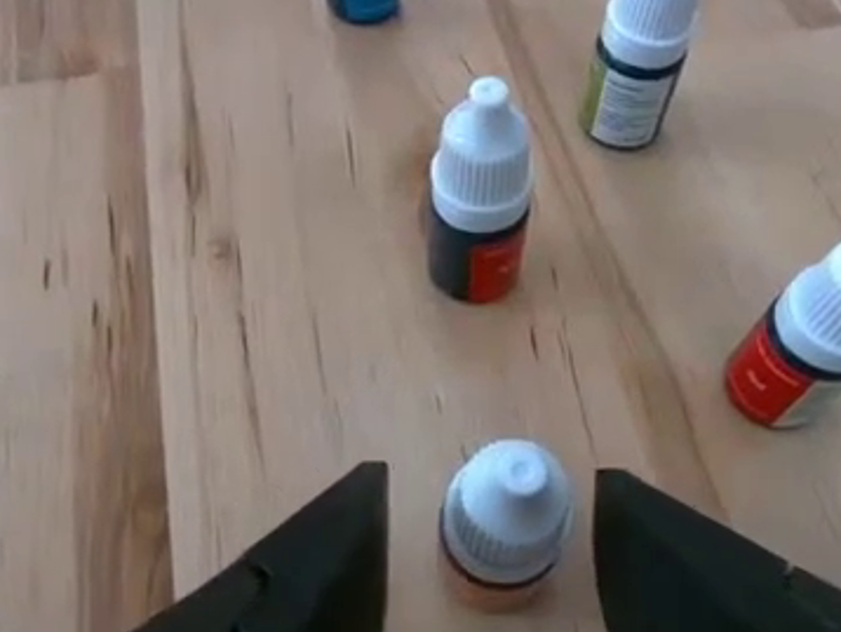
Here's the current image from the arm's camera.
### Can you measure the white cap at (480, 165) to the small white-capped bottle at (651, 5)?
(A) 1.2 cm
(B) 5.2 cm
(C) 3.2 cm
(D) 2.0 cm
B

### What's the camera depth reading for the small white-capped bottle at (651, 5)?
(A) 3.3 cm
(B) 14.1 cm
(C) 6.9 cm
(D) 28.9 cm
B

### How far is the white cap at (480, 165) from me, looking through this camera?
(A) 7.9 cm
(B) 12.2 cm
B

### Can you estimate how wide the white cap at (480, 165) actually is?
1.5 cm

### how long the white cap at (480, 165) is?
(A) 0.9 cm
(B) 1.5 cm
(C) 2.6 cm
C

